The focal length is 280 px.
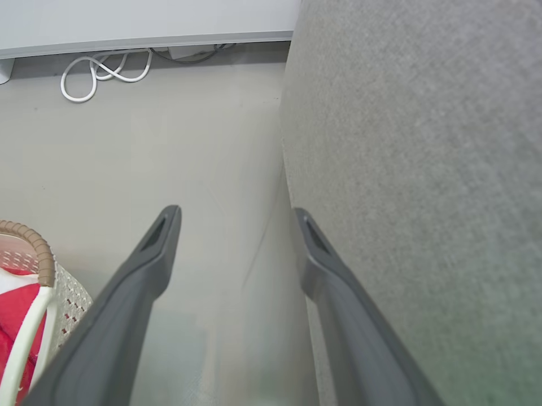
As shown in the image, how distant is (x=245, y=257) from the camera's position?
1.268 ft

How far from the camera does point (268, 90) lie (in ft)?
1.912

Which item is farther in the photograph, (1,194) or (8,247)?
(1,194)

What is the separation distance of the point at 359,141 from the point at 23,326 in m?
0.240

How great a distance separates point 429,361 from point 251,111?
51.3cm

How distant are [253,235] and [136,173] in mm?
226

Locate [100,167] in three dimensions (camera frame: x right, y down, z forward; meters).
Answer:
(-0.293, -0.061, 0.441)

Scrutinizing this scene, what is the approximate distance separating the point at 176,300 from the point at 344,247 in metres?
0.266

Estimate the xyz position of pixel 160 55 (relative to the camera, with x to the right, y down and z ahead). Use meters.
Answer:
(-0.259, -0.346, 0.613)

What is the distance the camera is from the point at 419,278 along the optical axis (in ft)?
0.347

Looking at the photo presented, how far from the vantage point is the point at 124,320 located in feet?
0.201

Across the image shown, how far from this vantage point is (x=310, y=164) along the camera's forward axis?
22.1cm

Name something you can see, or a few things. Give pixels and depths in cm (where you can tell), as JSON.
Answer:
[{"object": "coiled white cable", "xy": [104, 74]}, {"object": "basket", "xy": [36, 243], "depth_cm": 20.9}, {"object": "seat", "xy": [442, 170], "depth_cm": 10.2}]

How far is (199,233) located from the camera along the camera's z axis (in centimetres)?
39.8

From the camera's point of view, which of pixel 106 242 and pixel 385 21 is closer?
pixel 385 21

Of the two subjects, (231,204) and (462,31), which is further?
(231,204)

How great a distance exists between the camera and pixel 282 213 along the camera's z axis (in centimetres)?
42.9

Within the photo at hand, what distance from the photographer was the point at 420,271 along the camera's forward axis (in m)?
0.105
